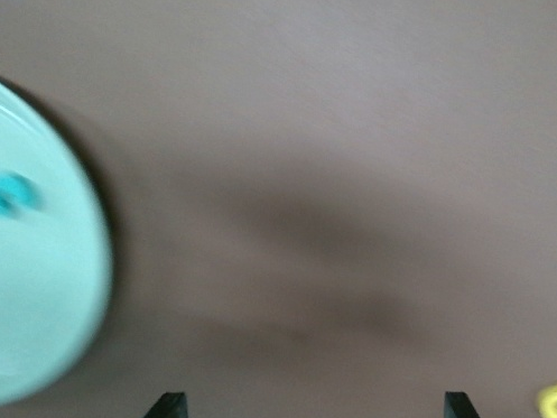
**Question:** need to line the fingers up with the green plate at [38, 299], which way, left or right? (Use 'missing' if it's out of view.)
**Answer:** Left

